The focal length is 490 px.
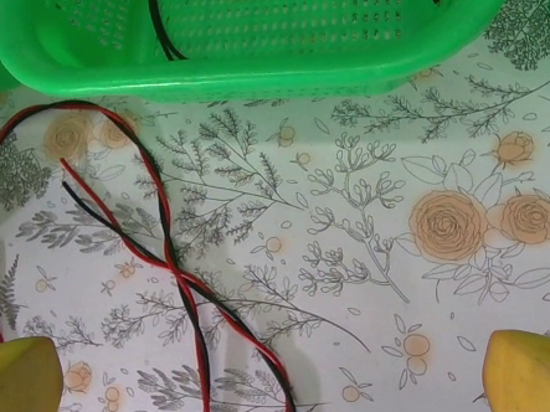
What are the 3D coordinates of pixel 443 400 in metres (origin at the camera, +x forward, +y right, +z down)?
(0.248, 0.084, 0.096)

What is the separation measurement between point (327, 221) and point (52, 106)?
0.220 metres

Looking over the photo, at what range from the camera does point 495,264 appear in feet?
0.835

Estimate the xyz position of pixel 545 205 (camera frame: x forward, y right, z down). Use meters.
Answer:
(0.254, 0.141, -0.001)

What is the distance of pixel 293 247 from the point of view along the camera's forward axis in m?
0.283

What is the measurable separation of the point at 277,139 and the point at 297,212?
0.048 meters

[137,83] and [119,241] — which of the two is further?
[119,241]

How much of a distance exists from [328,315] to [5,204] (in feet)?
0.790

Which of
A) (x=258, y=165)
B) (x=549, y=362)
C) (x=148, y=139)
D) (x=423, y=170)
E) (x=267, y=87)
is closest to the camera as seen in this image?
(x=549, y=362)

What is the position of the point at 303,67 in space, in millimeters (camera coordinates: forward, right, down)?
(198, 12, -57)

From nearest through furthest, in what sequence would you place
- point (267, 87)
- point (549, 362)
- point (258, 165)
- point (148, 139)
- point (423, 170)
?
1. point (549, 362)
2. point (267, 87)
3. point (423, 170)
4. point (258, 165)
5. point (148, 139)

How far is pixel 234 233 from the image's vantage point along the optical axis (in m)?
0.294

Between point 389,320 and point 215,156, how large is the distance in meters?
0.142

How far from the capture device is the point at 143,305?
0.979 feet

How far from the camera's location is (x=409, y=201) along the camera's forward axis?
27.2cm

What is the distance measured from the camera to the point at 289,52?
0.308 m

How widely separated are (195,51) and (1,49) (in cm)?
12.2

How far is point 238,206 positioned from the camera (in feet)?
0.975

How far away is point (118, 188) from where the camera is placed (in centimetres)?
32.1

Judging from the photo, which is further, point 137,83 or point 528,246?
point 528,246

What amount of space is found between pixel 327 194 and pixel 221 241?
0.228ft

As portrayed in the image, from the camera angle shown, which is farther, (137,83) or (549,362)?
(137,83)

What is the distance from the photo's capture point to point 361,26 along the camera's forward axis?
11.71 inches
